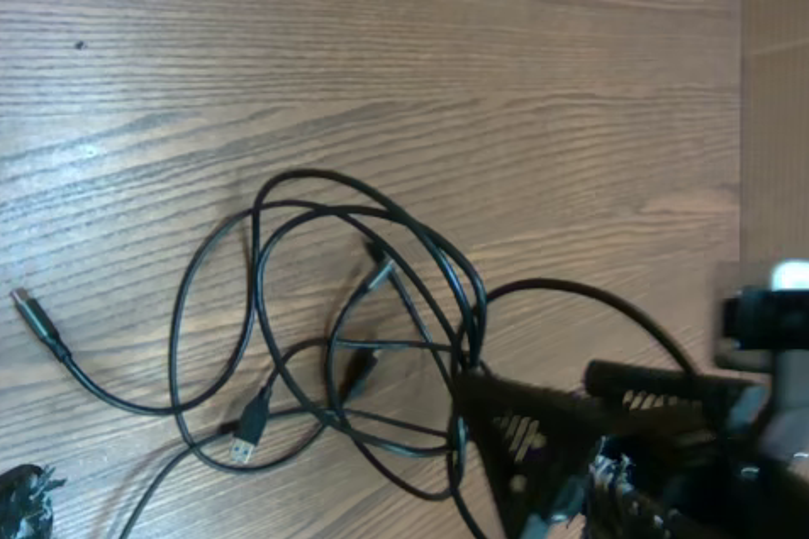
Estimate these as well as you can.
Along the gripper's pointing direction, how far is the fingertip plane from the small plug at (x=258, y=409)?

224mm forward.

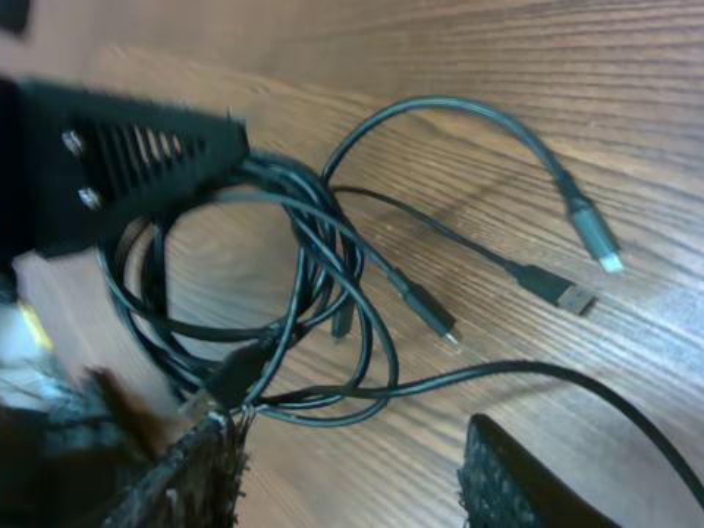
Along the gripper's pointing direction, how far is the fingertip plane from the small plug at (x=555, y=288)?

155mm forward.

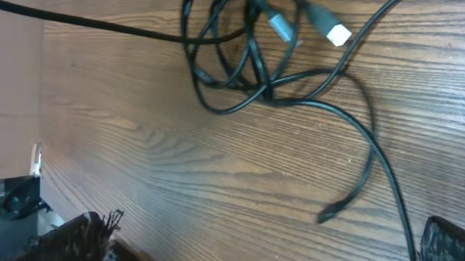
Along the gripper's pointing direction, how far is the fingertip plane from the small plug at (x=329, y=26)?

197mm forward.

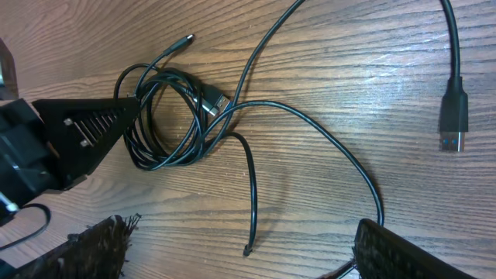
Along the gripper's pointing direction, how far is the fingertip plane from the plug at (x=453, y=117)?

89mm forward.

